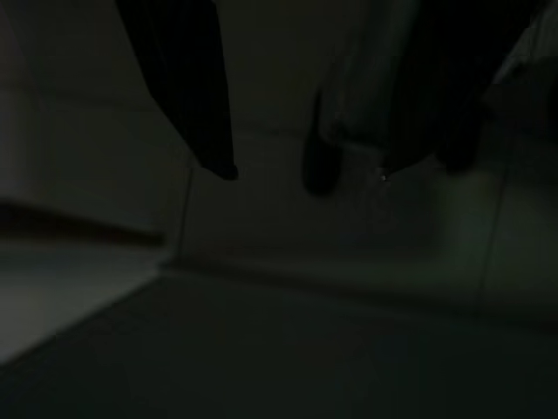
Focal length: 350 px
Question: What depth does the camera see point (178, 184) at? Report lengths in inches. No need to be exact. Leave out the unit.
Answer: 24

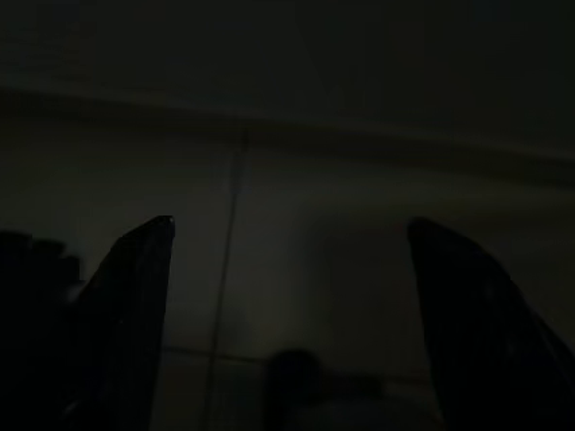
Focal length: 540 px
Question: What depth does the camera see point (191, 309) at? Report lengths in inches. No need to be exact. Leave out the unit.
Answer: 25

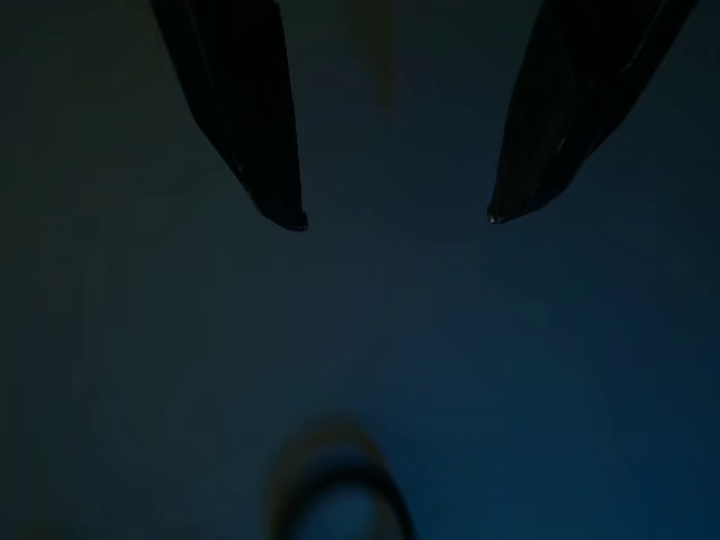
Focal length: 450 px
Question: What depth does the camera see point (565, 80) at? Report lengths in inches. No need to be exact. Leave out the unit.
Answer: 3

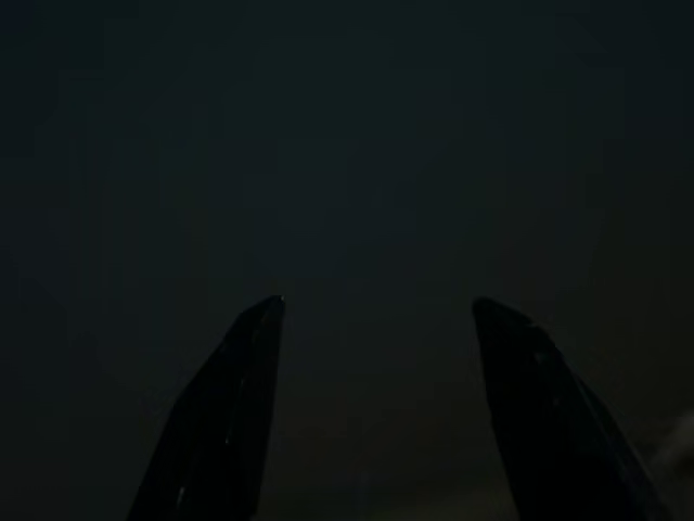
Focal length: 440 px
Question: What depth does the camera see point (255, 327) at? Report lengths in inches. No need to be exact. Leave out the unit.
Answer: 3

